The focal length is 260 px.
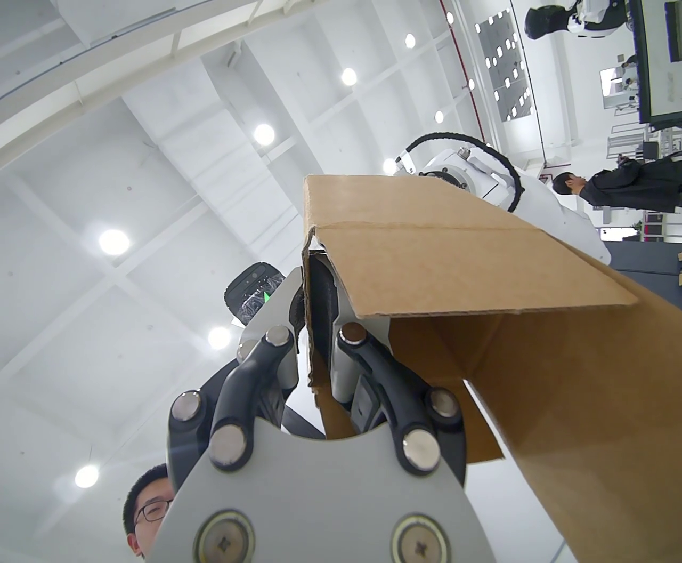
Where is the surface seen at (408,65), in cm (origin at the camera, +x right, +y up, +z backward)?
(190.5, 492.9, -575.6)

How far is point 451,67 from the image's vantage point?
6.248 m

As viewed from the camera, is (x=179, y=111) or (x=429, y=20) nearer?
(x=179, y=111)

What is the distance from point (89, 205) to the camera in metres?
3.370

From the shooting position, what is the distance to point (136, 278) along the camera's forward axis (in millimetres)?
3661

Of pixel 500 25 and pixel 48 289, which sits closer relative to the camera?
pixel 48 289

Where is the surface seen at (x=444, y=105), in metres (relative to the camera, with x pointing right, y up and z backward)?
(3.046, 4.423, -6.434)

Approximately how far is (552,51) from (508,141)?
2.306 meters

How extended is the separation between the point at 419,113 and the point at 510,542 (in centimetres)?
756.5

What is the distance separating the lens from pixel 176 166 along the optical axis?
12.429 ft

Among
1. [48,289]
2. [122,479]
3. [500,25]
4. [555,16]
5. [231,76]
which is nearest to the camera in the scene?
[555,16]

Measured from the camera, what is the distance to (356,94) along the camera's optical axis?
5.241m

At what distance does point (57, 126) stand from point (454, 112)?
802.5cm

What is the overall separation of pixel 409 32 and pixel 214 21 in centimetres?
470.5

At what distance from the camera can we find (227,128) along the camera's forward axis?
4.074 metres

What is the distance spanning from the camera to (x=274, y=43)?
4.391 metres

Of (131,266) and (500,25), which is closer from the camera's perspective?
(131,266)

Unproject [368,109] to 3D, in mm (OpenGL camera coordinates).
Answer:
(869, 3566, -5406)

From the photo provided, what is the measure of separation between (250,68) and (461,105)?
5.537m

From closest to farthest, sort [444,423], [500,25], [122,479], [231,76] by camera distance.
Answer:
[444,423]
[122,479]
[231,76]
[500,25]

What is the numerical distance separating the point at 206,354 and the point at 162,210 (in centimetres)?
235.0

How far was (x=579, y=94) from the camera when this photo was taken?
16.428ft

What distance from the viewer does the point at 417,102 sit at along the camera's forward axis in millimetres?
6057
